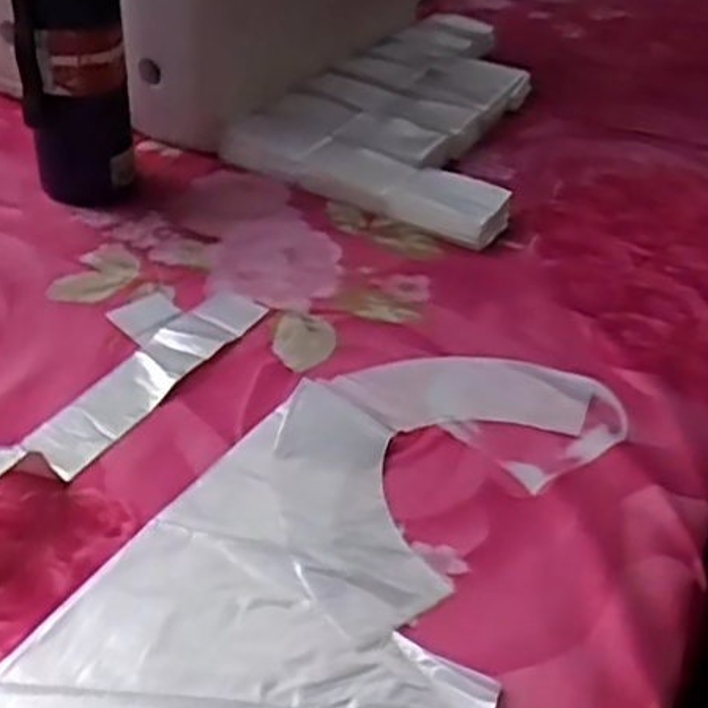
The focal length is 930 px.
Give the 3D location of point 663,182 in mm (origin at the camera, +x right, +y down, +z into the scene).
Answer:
(274, -152, 813)

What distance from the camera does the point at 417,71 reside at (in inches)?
35.71

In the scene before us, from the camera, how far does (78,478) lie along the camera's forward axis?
524mm

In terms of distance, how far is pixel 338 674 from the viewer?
43.7 cm

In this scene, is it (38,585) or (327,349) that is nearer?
(38,585)

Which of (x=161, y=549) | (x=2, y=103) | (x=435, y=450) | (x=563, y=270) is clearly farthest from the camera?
(x=2, y=103)

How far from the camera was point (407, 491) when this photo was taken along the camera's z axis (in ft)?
1.735

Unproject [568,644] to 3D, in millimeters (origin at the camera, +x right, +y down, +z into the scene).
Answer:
(106, 143, 461)

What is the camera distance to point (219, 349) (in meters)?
0.618

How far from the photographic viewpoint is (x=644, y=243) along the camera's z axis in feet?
2.463

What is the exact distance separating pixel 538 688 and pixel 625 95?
74.5cm

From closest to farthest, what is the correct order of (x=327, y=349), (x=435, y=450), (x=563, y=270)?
(x=435, y=450) → (x=327, y=349) → (x=563, y=270)

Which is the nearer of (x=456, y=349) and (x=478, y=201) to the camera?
(x=456, y=349)

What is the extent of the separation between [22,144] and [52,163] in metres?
0.096

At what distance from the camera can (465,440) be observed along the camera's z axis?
0.565m

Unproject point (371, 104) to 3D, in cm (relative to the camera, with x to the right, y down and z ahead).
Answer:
(1.6, -22.4, 83.0)

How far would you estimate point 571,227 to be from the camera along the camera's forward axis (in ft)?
2.499

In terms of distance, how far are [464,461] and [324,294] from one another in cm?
18.4

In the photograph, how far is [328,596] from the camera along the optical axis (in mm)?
467

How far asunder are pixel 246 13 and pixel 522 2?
513mm

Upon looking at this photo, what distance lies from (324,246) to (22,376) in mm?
247

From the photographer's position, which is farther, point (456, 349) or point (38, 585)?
point (456, 349)

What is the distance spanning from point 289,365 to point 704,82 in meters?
0.674
